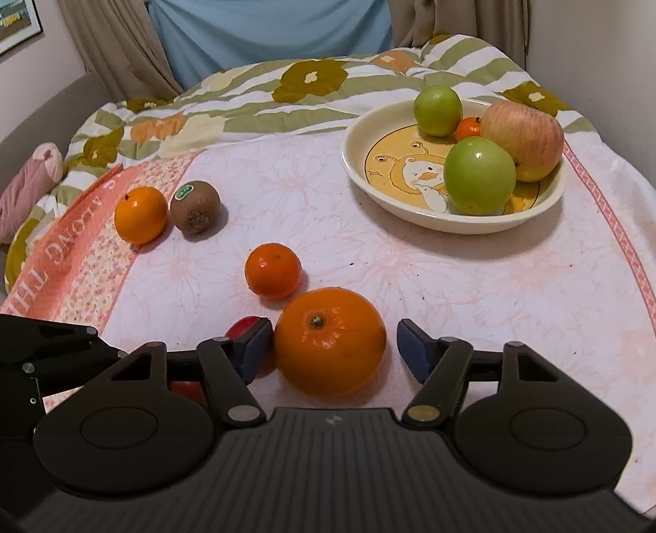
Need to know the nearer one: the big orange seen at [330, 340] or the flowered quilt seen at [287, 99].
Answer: the big orange
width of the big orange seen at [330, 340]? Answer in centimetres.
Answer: 4.9cm
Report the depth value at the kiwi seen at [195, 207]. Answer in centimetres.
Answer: 24.1cm
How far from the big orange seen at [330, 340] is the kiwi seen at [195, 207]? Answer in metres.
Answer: 0.183m
